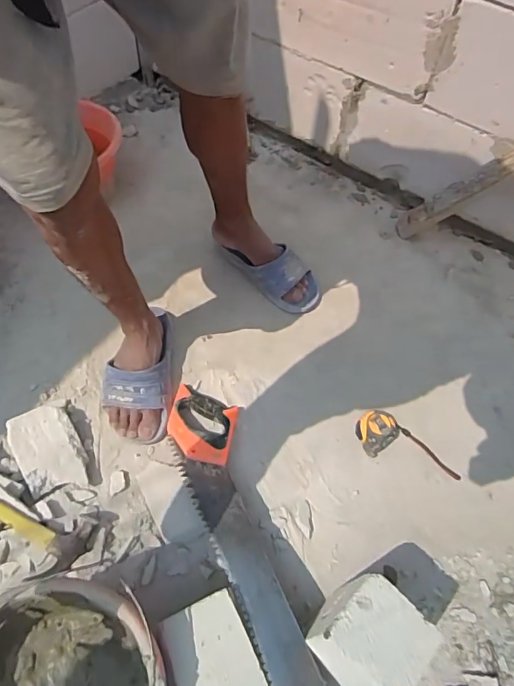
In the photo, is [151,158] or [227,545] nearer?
[227,545]

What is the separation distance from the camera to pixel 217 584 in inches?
27.01

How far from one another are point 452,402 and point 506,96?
0.56 m

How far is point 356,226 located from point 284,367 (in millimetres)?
404

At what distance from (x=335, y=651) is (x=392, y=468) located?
1.026ft

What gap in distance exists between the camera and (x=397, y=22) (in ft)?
2.85

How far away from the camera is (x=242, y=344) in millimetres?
926

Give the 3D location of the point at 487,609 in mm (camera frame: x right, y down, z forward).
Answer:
(336, 388, 690)

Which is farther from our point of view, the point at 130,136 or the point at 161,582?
the point at 130,136

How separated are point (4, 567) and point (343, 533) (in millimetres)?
499

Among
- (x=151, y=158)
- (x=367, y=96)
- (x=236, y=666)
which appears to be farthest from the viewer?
(x=151, y=158)

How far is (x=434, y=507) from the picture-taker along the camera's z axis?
773mm

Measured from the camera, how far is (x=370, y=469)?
2.622 feet

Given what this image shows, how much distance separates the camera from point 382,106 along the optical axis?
3.245 ft

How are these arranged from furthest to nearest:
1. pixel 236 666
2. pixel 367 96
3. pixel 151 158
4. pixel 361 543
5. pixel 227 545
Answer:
1. pixel 151 158
2. pixel 367 96
3. pixel 361 543
4. pixel 227 545
5. pixel 236 666

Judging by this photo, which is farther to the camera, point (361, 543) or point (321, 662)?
point (361, 543)

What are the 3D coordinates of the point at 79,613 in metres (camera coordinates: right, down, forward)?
(-0.224, 0.340, 0.597)

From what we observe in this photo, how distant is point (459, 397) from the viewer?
88.5cm

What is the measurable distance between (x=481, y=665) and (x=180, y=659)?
41.5cm

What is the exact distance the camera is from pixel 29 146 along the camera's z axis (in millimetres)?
429

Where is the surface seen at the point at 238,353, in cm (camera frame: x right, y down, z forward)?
(-3.5, 2.1, 91.0)

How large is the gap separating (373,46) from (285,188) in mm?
344

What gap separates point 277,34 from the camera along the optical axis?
3.314 ft
